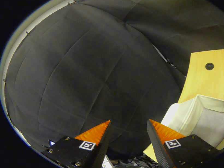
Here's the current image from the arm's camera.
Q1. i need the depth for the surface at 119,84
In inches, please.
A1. Roughly 27.1 inches.

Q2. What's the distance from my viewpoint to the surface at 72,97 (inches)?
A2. Roughly 23.6 inches.

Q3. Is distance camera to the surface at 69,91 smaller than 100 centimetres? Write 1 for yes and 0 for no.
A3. 1

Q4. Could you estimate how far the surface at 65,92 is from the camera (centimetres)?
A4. Roughly 58.4 centimetres.

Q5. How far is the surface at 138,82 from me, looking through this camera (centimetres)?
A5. Roughly 72.3 centimetres.

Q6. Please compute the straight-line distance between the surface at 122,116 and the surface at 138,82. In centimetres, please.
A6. Roughly 36.2 centimetres.

